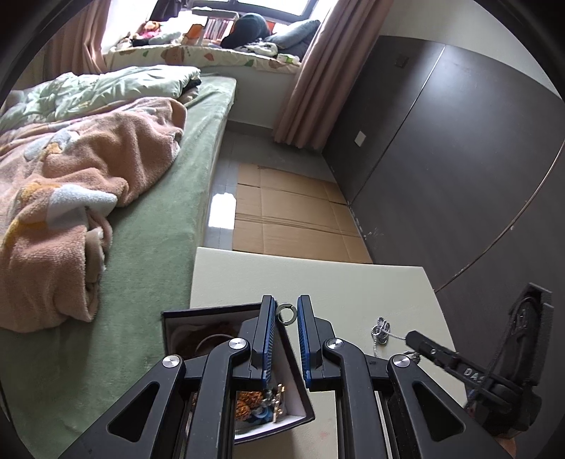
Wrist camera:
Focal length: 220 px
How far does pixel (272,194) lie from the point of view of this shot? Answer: 1131 mm or so.
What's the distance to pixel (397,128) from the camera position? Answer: 889 mm, roughly.
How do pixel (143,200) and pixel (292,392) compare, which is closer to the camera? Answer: Pixel (292,392) is in front.
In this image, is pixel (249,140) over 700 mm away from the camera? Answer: yep
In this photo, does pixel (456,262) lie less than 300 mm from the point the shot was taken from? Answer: nope
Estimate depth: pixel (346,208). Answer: Approximately 1276 mm.
